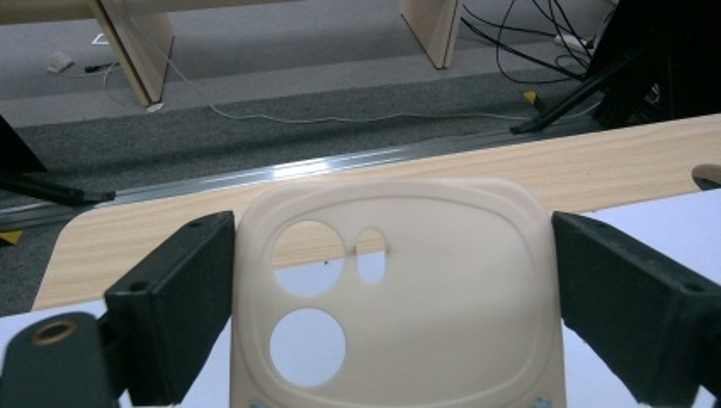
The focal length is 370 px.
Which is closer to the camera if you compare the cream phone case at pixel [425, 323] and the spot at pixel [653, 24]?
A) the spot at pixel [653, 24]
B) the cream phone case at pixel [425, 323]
B) the cream phone case at pixel [425, 323]
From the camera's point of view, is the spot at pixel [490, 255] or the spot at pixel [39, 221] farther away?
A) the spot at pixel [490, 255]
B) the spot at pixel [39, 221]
B) the spot at pixel [39, 221]
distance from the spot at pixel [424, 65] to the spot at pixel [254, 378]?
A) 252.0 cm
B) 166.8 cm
B) 166.8 cm
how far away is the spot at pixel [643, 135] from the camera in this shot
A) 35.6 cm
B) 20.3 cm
A) 35.6 cm
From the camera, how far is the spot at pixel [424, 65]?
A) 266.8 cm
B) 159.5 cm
B) 159.5 cm
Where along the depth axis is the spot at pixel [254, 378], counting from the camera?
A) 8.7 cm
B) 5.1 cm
A) 8.7 cm
